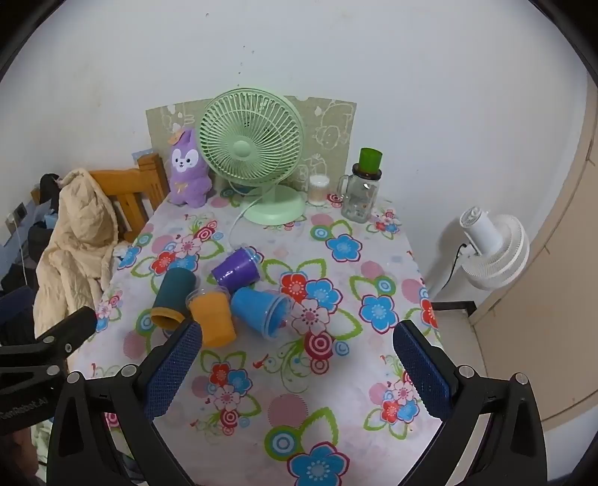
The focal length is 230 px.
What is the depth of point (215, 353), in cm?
33.4
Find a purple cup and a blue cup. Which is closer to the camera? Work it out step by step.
Purple cup: at (239, 270), depth ≈ 38.8 cm
Blue cup: at (264, 311), depth ≈ 32.6 cm
Compare the depths: 32.6 < 38.8
Answer: blue cup
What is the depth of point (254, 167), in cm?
41.5
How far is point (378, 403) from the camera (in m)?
0.287
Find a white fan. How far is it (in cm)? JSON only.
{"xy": [486, 272], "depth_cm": 54.8}
